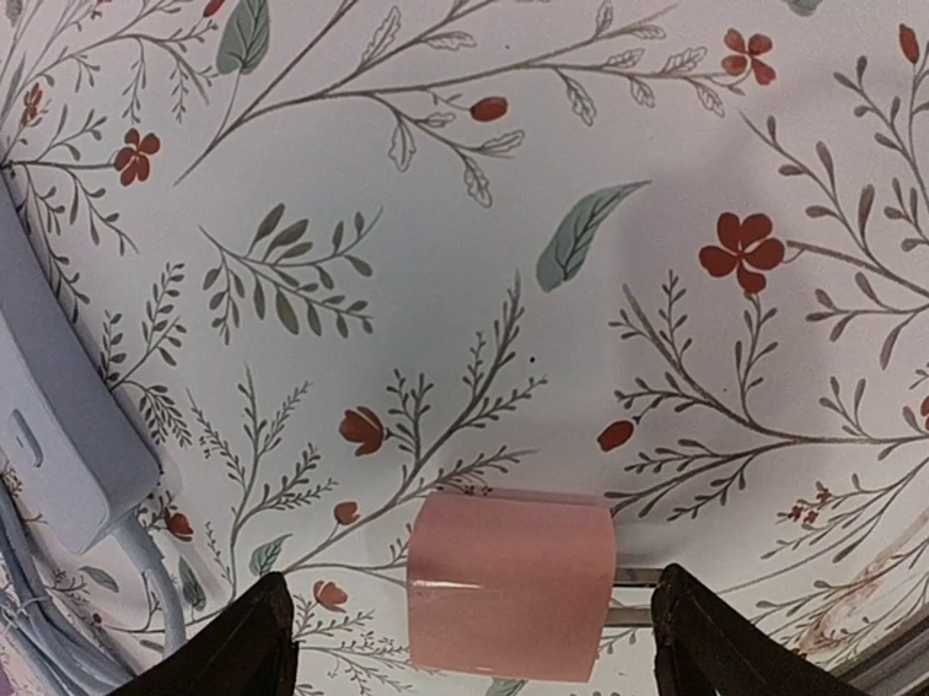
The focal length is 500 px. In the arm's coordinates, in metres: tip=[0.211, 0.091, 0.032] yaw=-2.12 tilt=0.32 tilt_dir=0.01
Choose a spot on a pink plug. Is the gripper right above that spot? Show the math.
Pink plug: pixel (507, 602)
Going straight down, the gripper lands at: (472, 600)
Offset right in the image ≈ 0.008 m
Offset up in the image ≈ 0.001 m
Image right, in the arm's axes = (cos(yaw), sin(yaw)) = (cos(-2.12), sin(-2.12)) = (-0.522, -0.853)
Image up, in the arm's axes = (-sin(yaw), cos(yaw)) = (0.853, -0.522)
Move = offset right × image right + offset up × image up = 0.008 × (-0.522, -0.853) + 0.001 × (0.853, -0.522) = (-0.003, -0.007) m
Target = tip + move = (0.211, 0.091) + (-0.003, -0.007) = (0.208, 0.084) m
Length of the move = √((-0.003)² + (-0.007)²) = 0.008 m
Lined up (within 0.02 m)? 0.008 < 0.02, so yes
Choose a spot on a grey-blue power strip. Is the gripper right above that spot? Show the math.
Grey-blue power strip: pixel (58, 421)
Going straight down, the gripper lands at: (472, 600)
Offset right in the image ≈ -0.117 m
Offset up in the image ≈ 0.032 m
Image right, in the arm's axes = (cos(yaw), sin(yaw)) = (cos(-2.12), sin(-2.12)) = (-0.522, -0.853)
Image up, in the arm's axes = (-sin(yaw), cos(yaw)) = (0.853, -0.522)
Move = offset right × image right + offset up × image up = -0.117 × (-0.522, -0.853) + 0.032 × (0.853, -0.522) = (0.088, 0.083) m
Target = tip + move = (0.211, 0.091) + (0.088, 0.083) = (0.299, 0.174) m
Length of the move = √(0.088² + 0.083²) = 0.121 m
Lined up (within 0.02 m)? 0.121 ≥ 0.02, so no
